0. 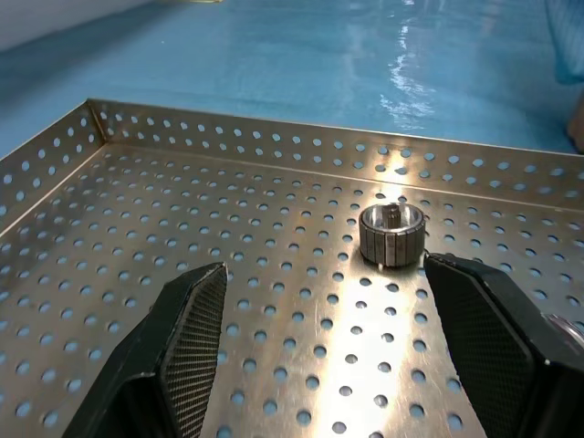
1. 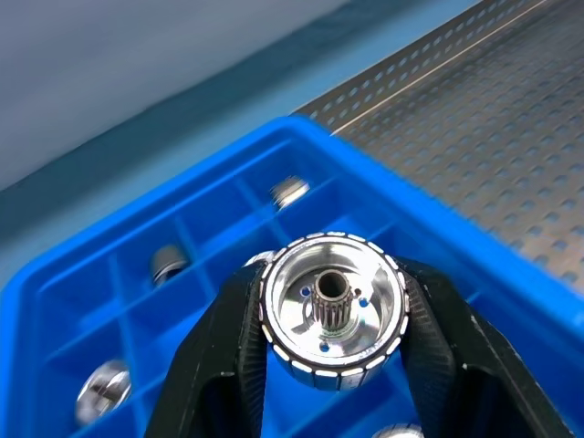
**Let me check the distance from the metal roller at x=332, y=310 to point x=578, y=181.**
0.240 metres

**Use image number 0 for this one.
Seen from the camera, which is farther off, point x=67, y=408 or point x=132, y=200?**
point x=132, y=200

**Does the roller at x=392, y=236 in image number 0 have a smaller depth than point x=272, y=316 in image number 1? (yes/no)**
no

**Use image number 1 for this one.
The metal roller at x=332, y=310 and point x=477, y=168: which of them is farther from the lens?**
point x=477, y=168

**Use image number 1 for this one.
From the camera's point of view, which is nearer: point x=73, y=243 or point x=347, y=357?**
point x=347, y=357

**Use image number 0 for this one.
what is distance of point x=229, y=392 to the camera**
0.166 metres

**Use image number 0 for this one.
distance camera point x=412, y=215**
0.210 metres

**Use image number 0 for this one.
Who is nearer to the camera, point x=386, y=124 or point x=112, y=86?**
point x=386, y=124

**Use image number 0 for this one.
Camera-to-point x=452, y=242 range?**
0.223 metres

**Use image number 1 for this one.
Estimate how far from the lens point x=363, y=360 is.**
0.077 metres

